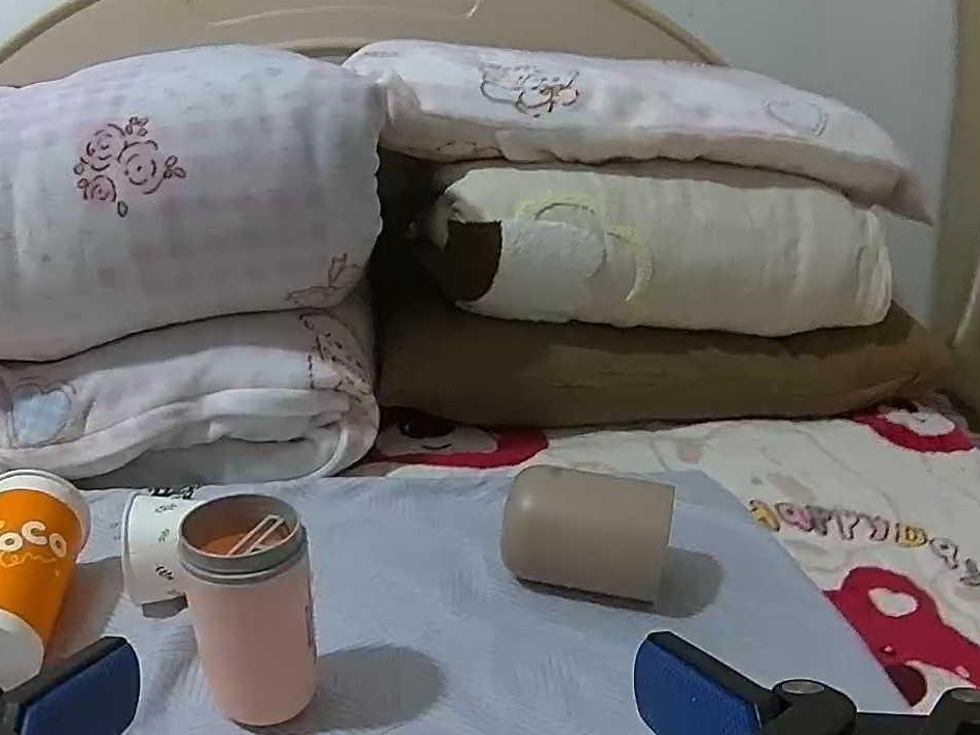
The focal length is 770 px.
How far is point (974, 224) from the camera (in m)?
0.985
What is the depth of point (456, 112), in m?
0.645
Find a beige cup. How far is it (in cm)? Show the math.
Pixel: (577, 532)
Opposite edges: (502, 517), (668, 544)
Size in the image = √((668 − 502)² + (544 − 517)²) = 168 px
Actual size ≈ 10.7 cm
Depth = focal length × actual size / size in the image = 770 × 10.7 / 168 = 49.0 cm
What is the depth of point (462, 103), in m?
0.645
